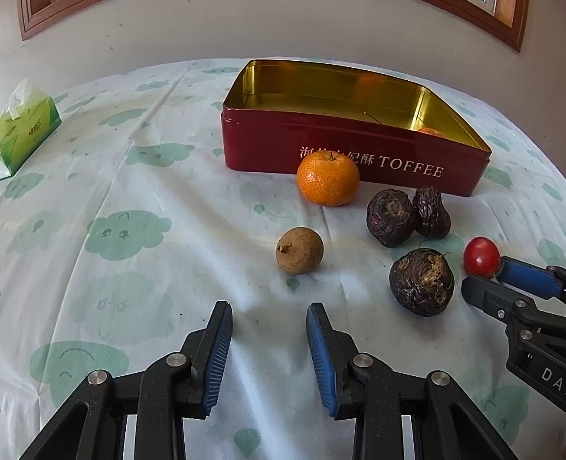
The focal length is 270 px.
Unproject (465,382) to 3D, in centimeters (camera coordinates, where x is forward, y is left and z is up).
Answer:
(10.3, -10.2, -8.2)

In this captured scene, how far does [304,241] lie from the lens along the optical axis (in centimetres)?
13.3

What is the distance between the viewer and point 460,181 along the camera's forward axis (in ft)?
0.65

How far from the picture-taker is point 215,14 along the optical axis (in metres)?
0.47

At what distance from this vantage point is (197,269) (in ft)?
0.47

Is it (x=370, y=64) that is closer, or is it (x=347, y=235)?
(x=347, y=235)

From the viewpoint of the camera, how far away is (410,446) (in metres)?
0.09

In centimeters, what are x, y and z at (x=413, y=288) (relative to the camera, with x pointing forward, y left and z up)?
(12.3, -6.8, -2.9)

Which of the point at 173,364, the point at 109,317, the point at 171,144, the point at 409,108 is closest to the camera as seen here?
the point at 173,364

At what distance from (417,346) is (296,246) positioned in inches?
3.35

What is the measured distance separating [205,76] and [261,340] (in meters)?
0.42

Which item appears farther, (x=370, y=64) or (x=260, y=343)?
(x=370, y=64)

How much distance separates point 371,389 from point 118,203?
198 millimetres

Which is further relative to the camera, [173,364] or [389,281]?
[389,281]

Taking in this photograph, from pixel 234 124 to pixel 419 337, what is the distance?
0.18m

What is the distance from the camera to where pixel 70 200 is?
0.570 ft

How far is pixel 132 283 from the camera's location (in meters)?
0.13

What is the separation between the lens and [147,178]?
0.632 feet

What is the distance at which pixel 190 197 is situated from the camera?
0.18 m

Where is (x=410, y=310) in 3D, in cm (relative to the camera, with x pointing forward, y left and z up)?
(12.8, -7.0, -4.3)

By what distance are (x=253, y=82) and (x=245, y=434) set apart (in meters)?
0.35

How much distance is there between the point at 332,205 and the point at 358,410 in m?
0.13

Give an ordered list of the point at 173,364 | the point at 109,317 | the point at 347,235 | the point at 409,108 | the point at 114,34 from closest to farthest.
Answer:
the point at 173,364 < the point at 109,317 < the point at 347,235 < the point at 409,108 < the point at 114,34
